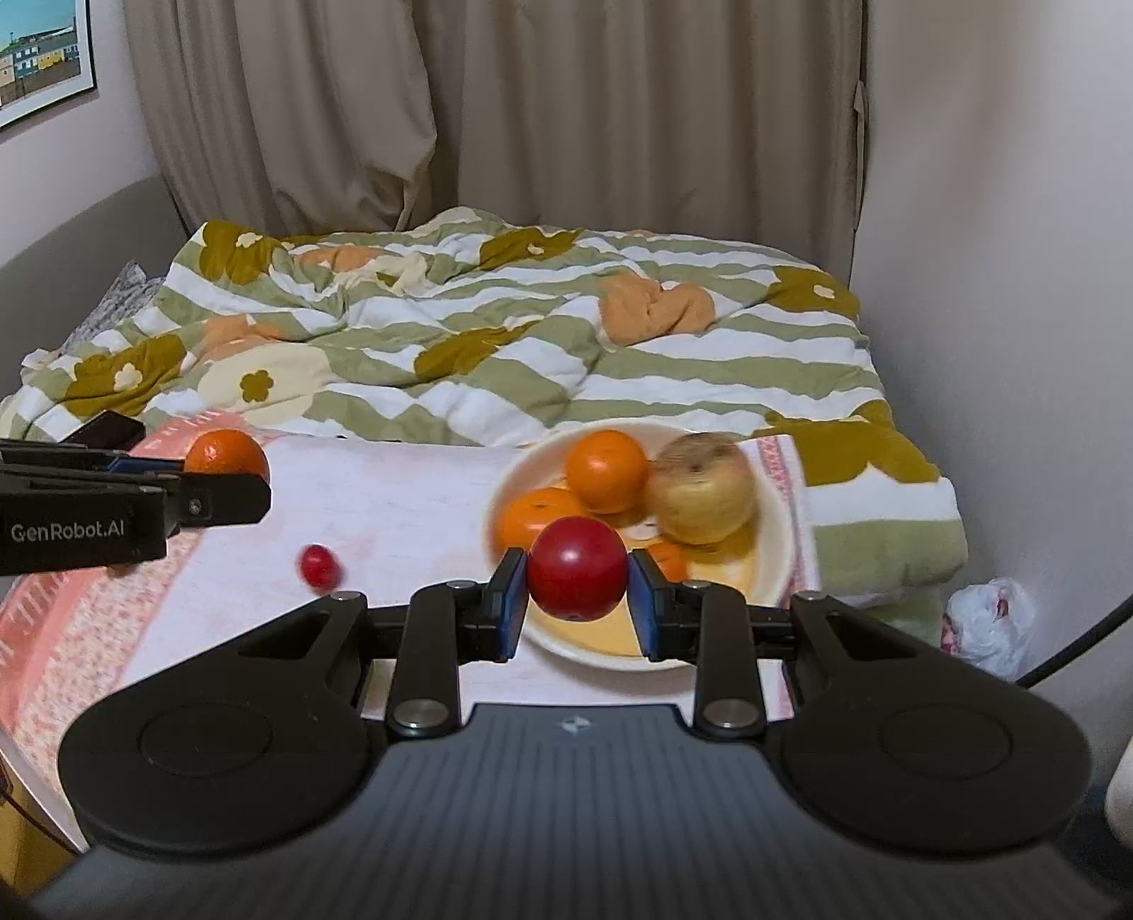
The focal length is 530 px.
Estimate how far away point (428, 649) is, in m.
0.075
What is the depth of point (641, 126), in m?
1.168
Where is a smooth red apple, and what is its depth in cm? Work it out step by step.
Location: (578, 576)
Edge pixels: (578, 516), (578, 621)
Span in the image = 621 − 516 = 105 px
Physical span ≈ 2.7 cm
Depth = focal length × physical span / span in the image = 530 × 2.7 / 105 = 13.6 cm
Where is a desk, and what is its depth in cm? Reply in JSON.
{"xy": [397, 516], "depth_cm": 37.6}
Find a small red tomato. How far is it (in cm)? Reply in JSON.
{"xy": [320, 566], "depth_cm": 31.6}
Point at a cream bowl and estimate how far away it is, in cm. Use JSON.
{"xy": [771, 573], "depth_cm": 30.0}
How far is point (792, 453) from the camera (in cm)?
41.0
